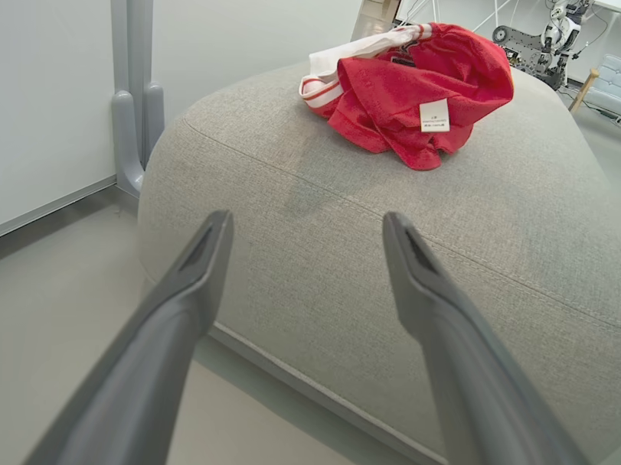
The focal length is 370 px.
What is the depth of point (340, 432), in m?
0.48
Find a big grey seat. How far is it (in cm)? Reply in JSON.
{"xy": [512, 212], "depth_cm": 33.6}
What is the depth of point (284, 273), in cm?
35.4
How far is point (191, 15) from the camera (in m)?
0.67
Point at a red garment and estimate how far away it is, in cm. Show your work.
Location: (451, 67)
Endpoints: (350, 140), (474, 34)
Span in the image = sqrt((474 - 350)^2 + (140 - 34)^2) = 163 px
Real span ≈ 15.3 cm
Distance from the camera = focal length * real span / span in the image = 370 * 15.3 / 163 = 34.7 cm
